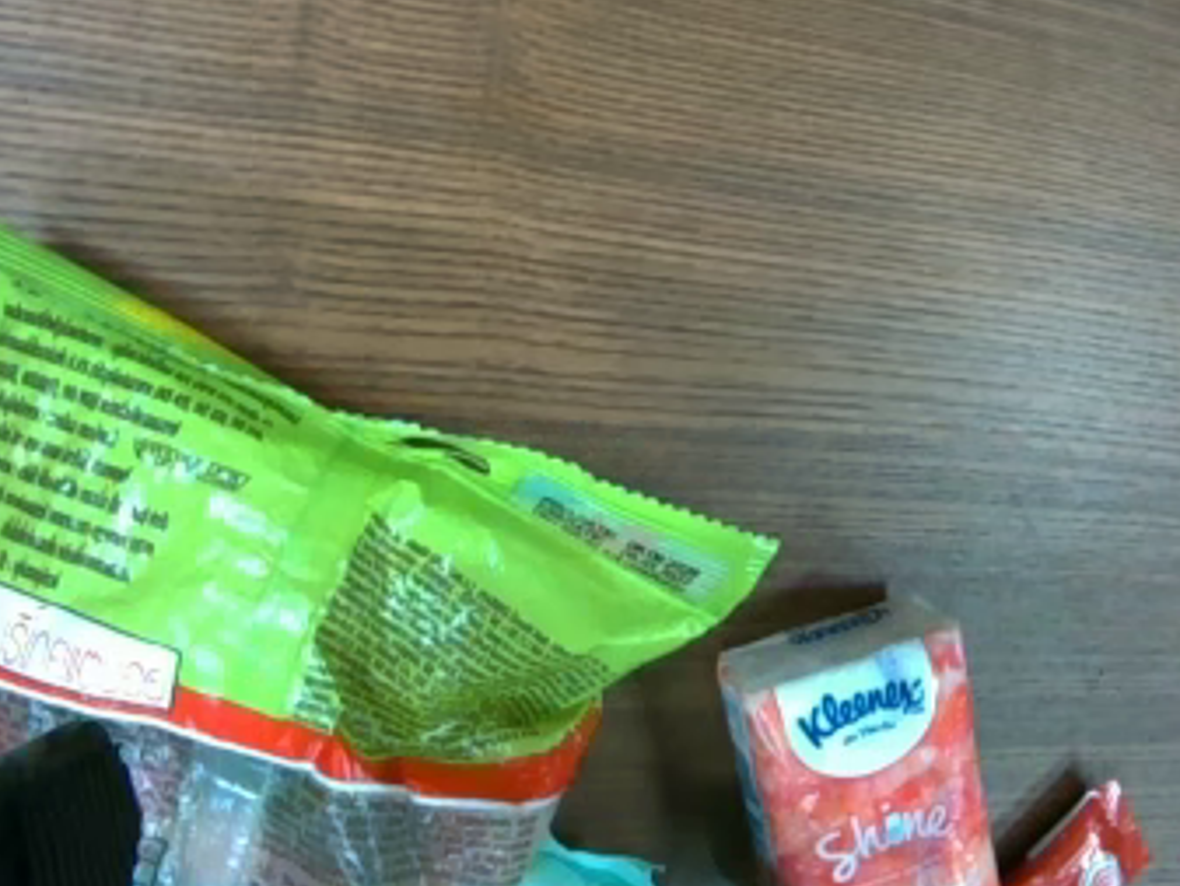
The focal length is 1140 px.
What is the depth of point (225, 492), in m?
0.185
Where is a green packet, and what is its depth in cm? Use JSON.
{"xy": [267, 572], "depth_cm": 18.3}
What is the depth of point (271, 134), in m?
0.215
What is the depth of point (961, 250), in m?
0.275
